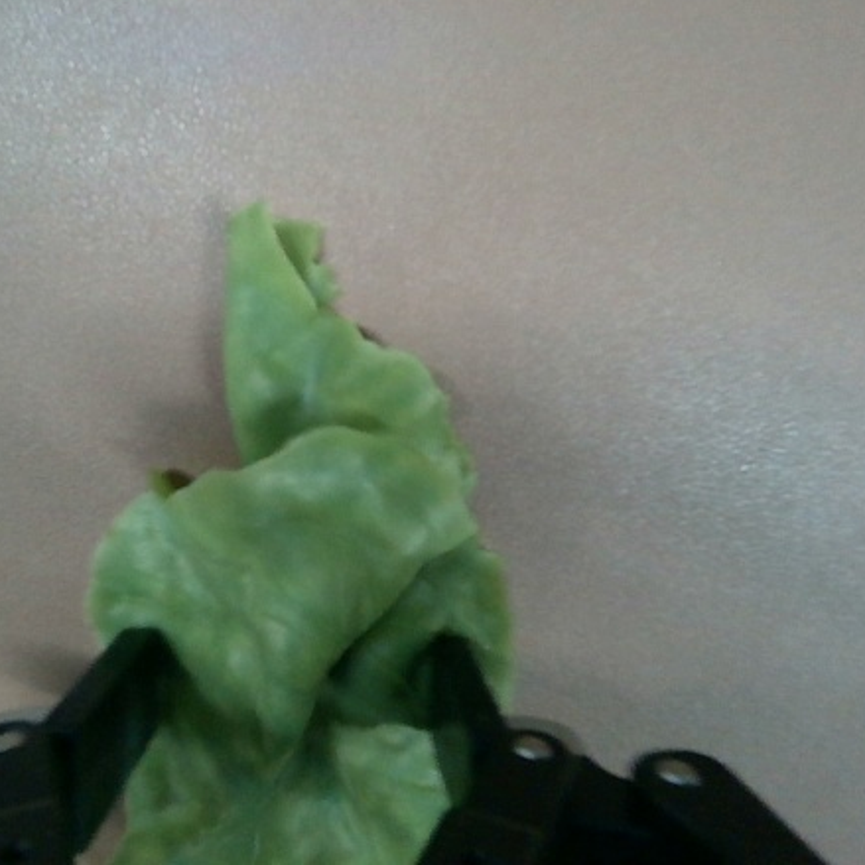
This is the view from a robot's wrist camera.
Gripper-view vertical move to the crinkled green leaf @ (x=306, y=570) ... Up
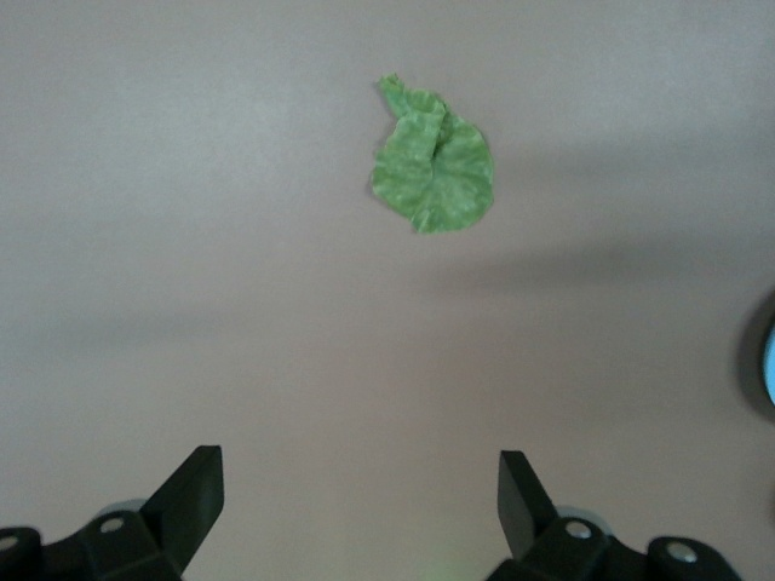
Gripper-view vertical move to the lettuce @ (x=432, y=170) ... Up
